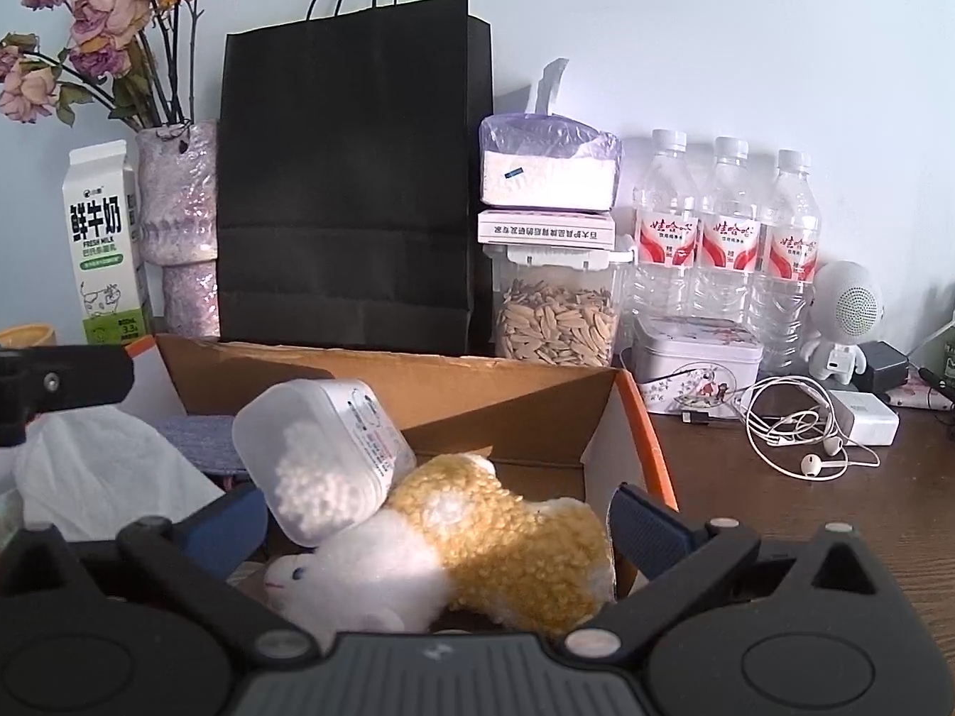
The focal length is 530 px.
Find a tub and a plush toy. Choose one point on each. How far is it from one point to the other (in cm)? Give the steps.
Tub: at (326, 456), depth ≈ 20.5 cm
Plush toy: at (475, 534), depth ≈ 19.6 cm
Difference across the image ≈ 6.5 cm
Depth difference = 20.5 − 19.6 = 0.9 cm
Total distance = √(difference across the image² + depth difference²) = √(6.5² + 0.9²) = 6.6 cm
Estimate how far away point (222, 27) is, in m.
0.491
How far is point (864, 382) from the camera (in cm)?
40.7
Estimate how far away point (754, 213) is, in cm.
40.7
